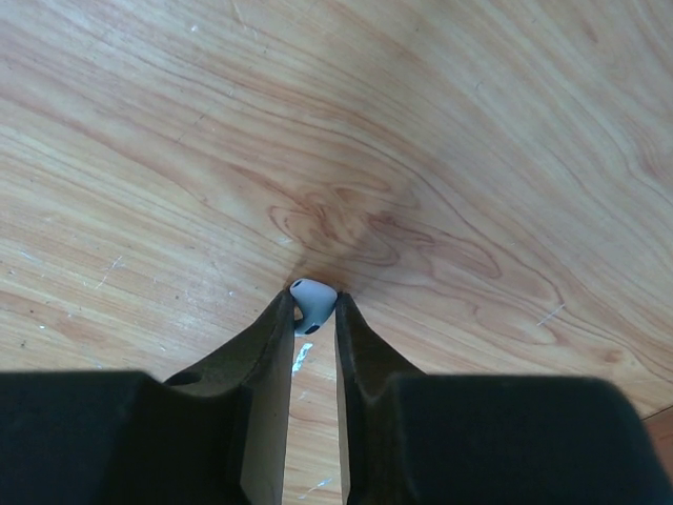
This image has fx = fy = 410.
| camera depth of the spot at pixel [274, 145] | 11.1 centimetres |
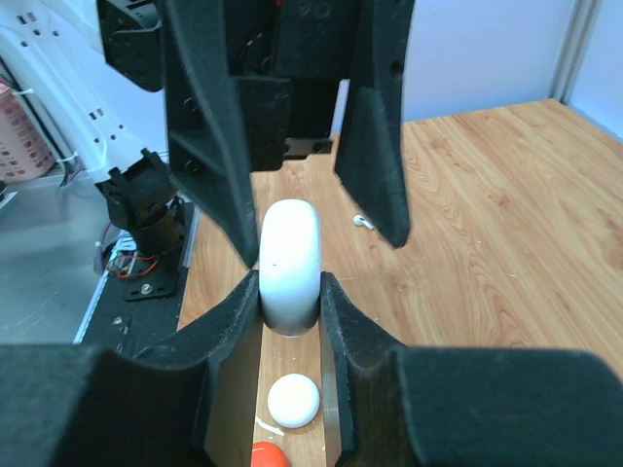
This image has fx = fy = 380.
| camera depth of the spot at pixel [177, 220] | 59.7 centimetres |
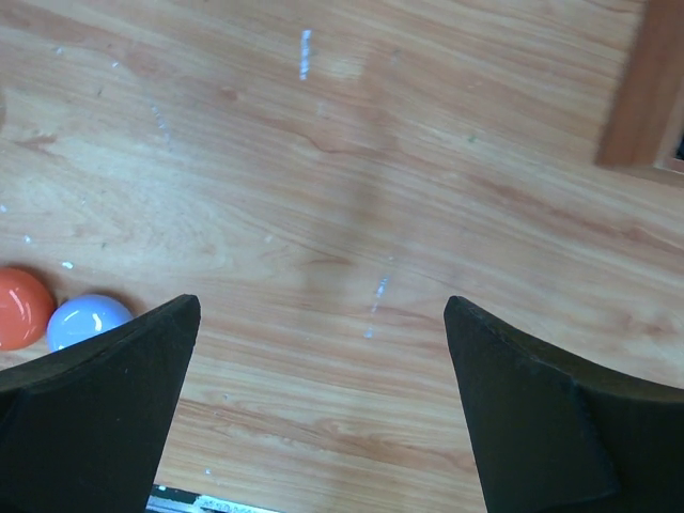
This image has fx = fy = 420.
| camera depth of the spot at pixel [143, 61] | 22.7 centimetres |
